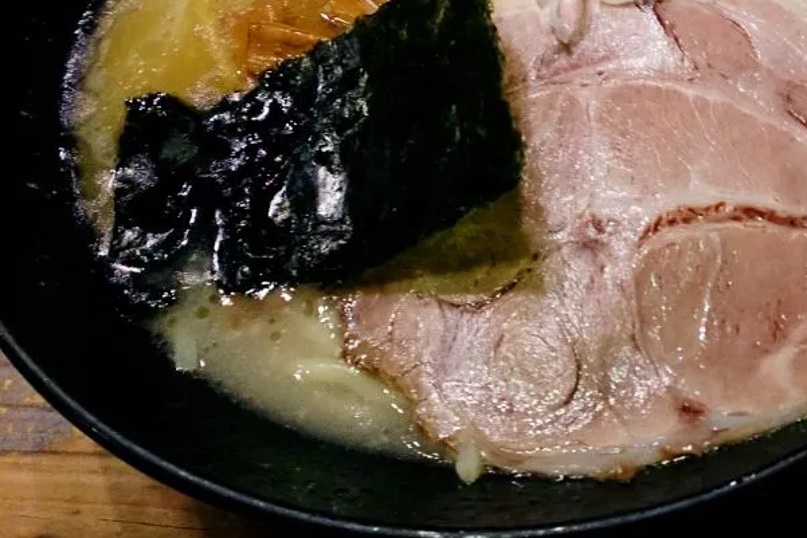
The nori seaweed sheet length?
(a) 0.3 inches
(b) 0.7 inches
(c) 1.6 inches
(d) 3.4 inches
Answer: d
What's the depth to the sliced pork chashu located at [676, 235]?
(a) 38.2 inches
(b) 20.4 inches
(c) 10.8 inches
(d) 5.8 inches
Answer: c
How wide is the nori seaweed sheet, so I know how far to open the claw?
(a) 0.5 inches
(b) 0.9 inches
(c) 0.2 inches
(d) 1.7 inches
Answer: d
